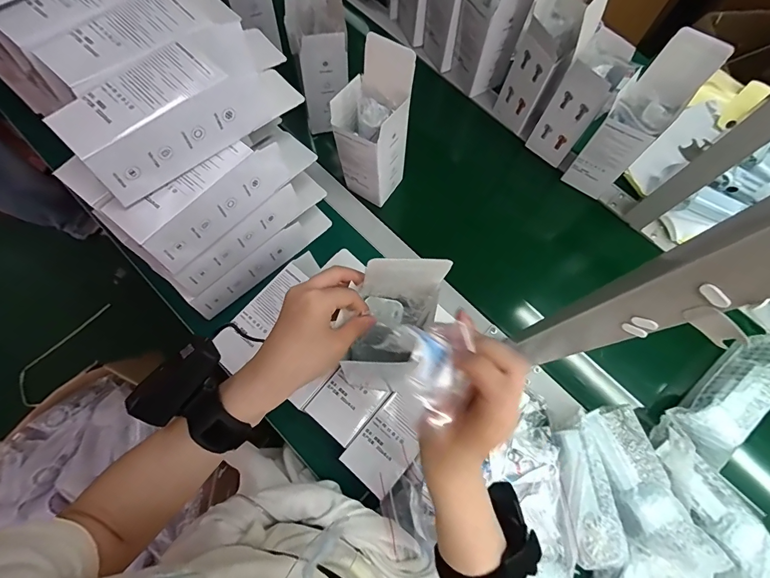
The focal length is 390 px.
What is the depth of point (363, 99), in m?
0.52
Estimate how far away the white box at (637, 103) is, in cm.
57.7
